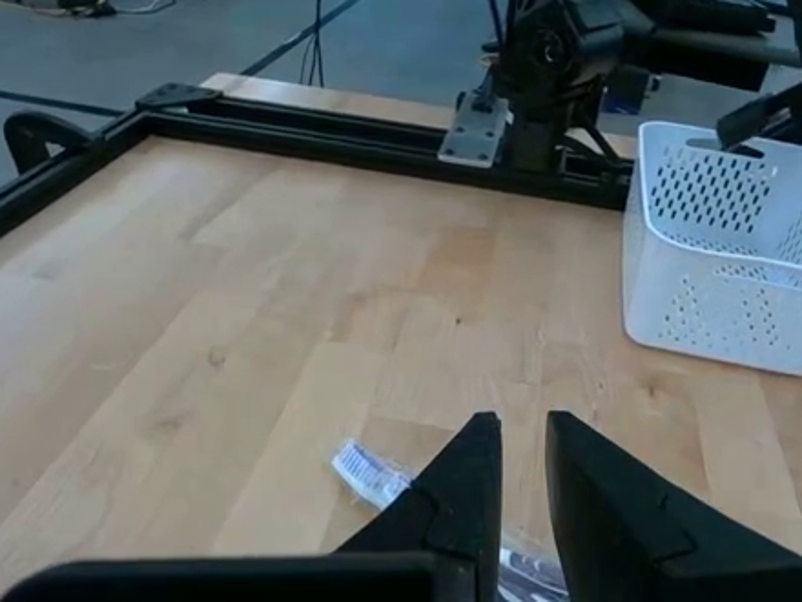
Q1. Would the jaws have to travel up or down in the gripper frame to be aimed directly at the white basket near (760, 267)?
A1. down

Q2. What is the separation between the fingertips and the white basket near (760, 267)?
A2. 10.7 inches

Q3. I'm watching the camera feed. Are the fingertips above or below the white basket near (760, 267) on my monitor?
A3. below

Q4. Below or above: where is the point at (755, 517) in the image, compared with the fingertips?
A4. below

